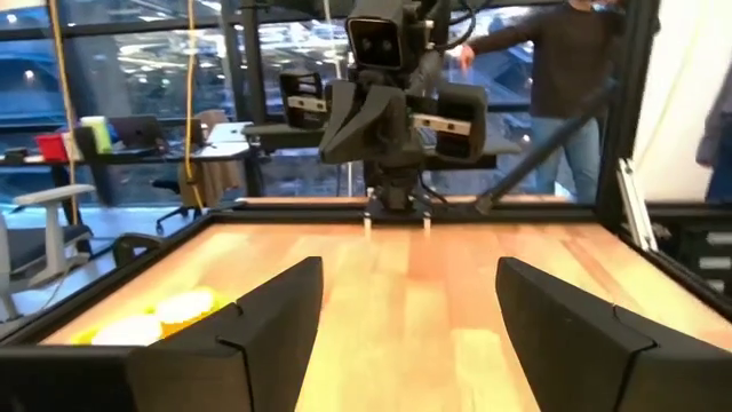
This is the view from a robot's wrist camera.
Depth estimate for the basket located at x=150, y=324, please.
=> around 293 mm
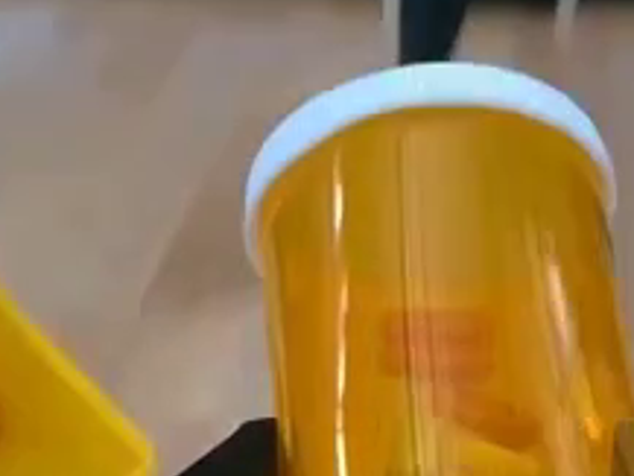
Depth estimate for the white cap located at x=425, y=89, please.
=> around 106 mm
